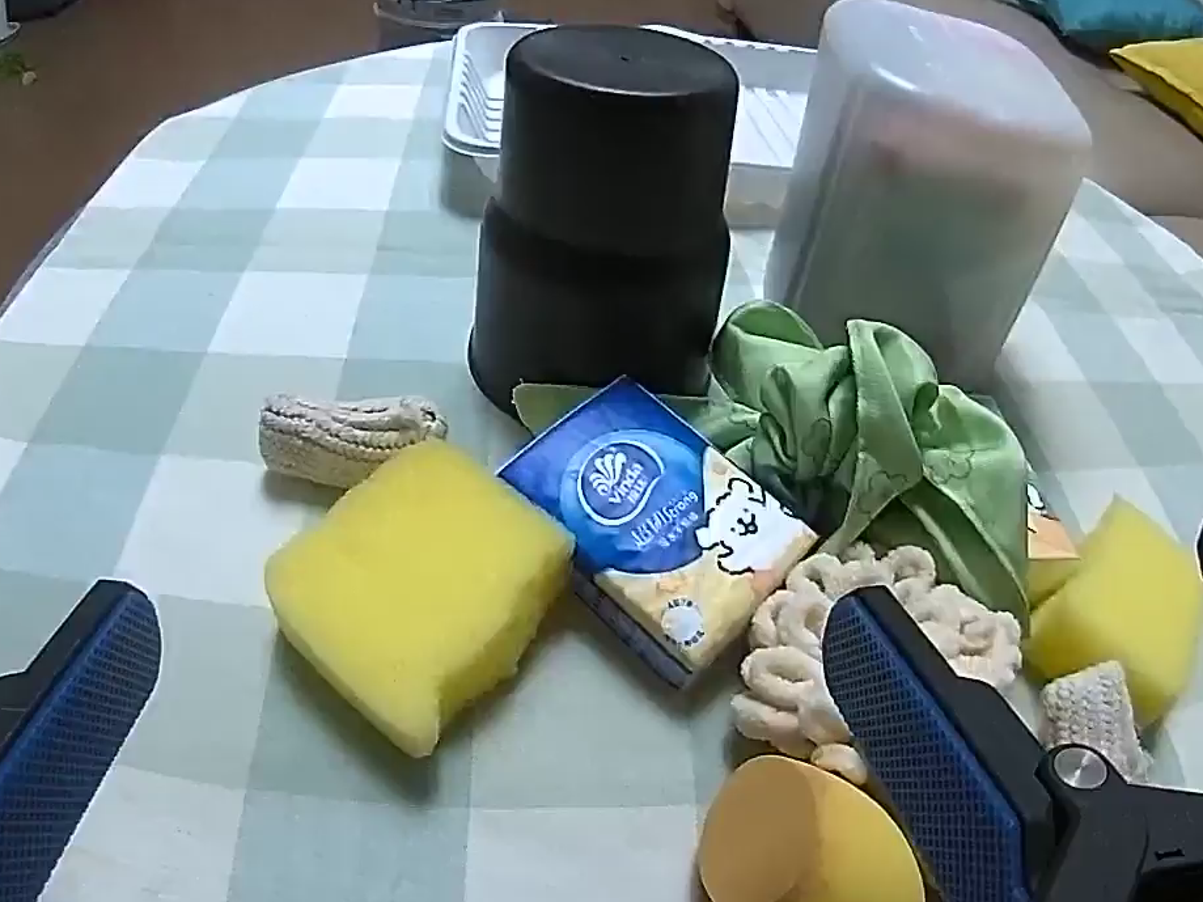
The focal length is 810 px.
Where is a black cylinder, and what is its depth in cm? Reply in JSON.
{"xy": [606, 208], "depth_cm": 21.5}
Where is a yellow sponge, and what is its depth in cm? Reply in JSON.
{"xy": [416, 595], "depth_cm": 18.1}
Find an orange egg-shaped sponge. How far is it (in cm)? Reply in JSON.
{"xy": [809, 863], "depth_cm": 12.1}
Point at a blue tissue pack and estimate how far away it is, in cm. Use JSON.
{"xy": [659, 529], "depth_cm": 19.4}
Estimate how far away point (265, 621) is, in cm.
20.2
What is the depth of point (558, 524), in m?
0.197
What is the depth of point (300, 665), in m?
0.193
